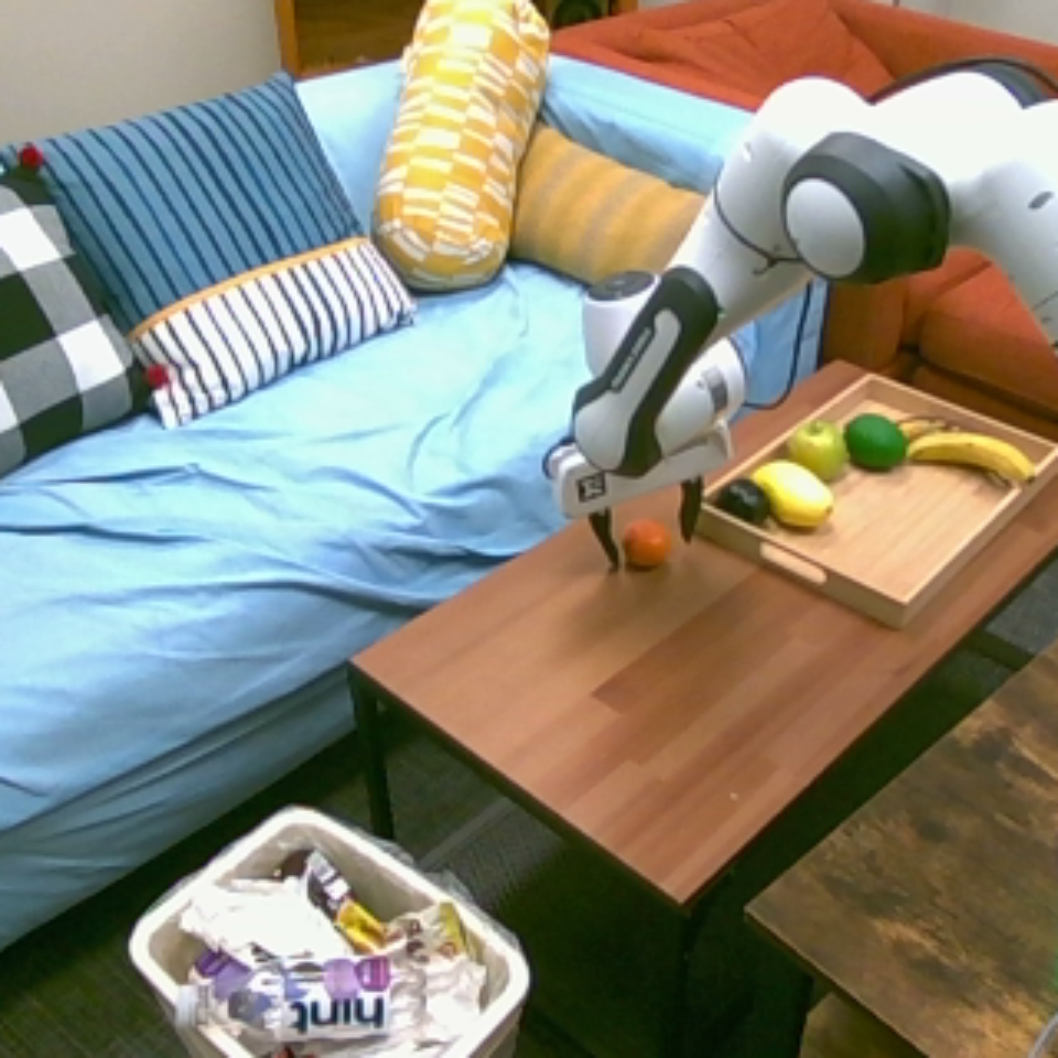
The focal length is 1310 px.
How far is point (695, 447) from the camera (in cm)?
139.5
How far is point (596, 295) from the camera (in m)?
1.25
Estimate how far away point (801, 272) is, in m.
1.04
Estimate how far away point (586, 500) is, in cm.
137.9
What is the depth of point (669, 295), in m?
1.07
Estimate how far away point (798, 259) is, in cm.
102.3
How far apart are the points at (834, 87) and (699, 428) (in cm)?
36.0
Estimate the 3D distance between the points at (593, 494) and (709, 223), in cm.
40.3
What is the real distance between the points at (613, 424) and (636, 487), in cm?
23.0
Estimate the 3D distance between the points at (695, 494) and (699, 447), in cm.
6.5
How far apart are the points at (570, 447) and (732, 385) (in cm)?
20.4
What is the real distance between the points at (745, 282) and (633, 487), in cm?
39.3
